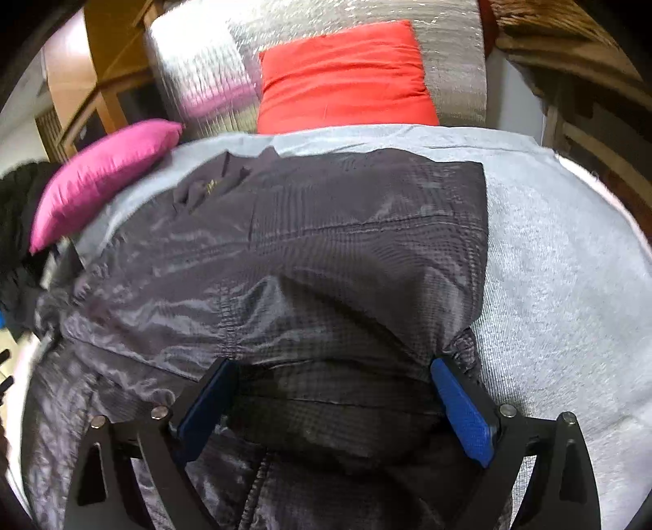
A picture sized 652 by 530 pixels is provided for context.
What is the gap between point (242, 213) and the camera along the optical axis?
0.611ft

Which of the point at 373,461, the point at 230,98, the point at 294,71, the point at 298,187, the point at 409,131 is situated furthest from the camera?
the point at 230,98

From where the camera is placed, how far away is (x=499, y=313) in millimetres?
131

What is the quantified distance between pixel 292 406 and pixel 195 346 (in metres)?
0.065

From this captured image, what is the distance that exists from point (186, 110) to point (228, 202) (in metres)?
0.779

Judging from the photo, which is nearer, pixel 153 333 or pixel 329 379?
pixel 329 379

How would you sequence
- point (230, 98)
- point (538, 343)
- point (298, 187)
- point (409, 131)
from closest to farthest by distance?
1. point (538, 343)
2. point (298, 187)
3. point (409, 131)
4. point (230, 98)

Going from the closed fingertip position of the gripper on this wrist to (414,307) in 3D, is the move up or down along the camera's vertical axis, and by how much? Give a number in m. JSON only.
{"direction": "up", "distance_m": 0.025}

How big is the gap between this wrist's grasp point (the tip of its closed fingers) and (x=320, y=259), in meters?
0.050

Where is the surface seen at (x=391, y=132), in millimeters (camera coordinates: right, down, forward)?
(106, -257, 362)

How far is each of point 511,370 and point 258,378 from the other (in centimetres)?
13.6

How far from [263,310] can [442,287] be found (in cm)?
9.0

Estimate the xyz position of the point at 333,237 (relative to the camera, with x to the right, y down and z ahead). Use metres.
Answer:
(0.003, -0.027, 0.146)

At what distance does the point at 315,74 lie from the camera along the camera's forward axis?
449mm

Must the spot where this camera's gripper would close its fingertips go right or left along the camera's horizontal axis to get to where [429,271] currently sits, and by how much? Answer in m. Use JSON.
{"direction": "right", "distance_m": 0.050}

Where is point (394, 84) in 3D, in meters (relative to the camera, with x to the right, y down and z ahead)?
(0.141, -0.436, 0.405)

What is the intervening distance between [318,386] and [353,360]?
0.019m

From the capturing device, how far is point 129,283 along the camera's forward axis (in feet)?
0.580

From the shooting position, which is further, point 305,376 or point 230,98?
point 230,98

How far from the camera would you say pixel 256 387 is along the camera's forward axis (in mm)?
108

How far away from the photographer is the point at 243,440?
0.302 ft

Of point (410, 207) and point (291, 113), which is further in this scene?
point (291, 113)

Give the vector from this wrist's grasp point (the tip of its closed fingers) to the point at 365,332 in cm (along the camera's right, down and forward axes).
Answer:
(1.5, -1.5, -1.9)

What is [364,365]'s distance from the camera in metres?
0.106

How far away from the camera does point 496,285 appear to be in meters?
0.143

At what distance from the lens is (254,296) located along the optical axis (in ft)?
0.399

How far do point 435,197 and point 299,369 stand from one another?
13.1cm
